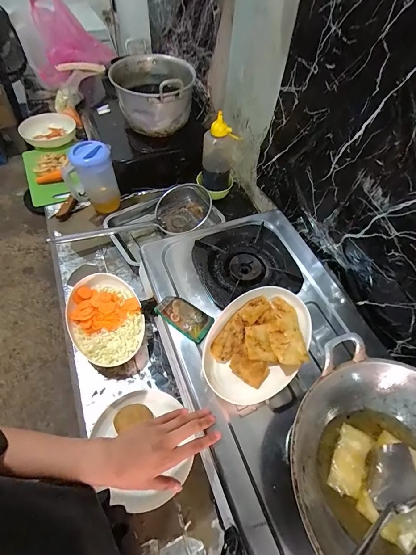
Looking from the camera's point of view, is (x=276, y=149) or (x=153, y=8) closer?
(x=276, y=149)

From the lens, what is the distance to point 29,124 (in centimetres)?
111.7

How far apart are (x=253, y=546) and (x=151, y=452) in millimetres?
317

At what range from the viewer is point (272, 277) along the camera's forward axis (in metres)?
0.652

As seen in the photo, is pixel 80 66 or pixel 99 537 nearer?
pixel 99 537

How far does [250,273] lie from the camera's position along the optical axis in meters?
0.659

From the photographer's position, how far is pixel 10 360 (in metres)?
1.470

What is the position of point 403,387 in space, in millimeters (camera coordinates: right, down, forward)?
(302, 170, 453)

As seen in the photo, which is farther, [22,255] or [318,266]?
[22,255]

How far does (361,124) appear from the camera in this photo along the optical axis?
1.683ft

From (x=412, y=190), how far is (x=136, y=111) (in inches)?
29.84

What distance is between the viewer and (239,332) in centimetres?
54.3

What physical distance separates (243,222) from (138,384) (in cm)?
44.8

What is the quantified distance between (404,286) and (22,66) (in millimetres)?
1745

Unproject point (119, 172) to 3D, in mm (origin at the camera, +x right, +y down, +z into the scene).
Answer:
(-260, -309, 865)

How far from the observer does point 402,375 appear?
1.446 feet

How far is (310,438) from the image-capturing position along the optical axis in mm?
412

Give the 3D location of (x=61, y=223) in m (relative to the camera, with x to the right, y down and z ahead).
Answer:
(-0.445, -0.165, 0.890)

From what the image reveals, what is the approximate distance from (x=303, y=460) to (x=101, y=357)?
0.428m

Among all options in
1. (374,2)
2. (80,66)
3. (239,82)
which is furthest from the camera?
(80,66)

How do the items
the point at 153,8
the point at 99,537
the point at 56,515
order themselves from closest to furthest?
the point at 56,515, the point at 99,537, the point at 153,8

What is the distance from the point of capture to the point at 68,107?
3.846ft

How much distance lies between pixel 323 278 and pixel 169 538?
0.594 m
